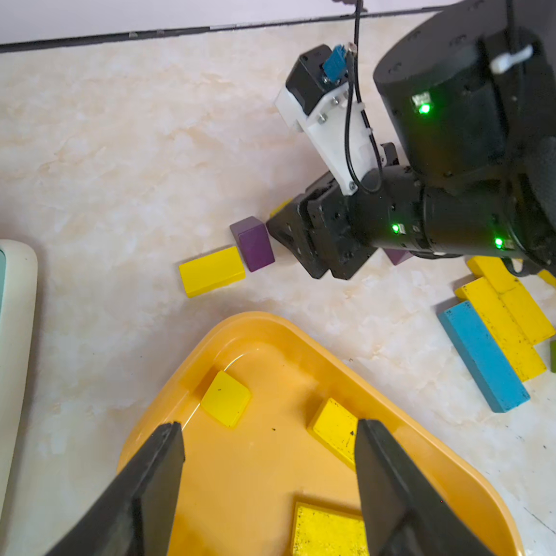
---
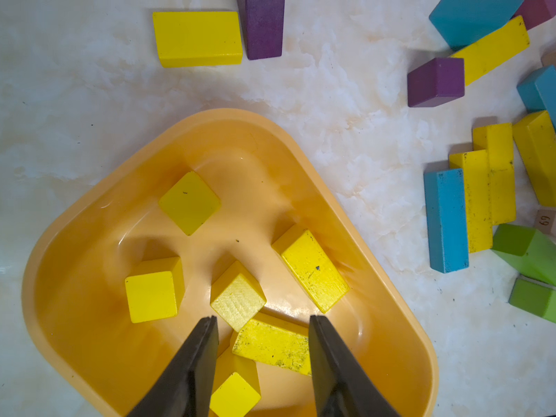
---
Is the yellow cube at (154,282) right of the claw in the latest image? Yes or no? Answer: No
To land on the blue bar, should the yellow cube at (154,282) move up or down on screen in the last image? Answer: Up
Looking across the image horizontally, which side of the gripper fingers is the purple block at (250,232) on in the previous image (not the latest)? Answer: Left
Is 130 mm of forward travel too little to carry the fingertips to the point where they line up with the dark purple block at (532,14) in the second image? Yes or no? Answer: Yes
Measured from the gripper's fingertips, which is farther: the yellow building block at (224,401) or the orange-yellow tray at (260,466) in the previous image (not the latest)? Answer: The orange-yellow tray
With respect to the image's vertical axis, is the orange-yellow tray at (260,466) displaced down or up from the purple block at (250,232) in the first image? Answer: Down
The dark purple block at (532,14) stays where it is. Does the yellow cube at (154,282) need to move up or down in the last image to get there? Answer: Up
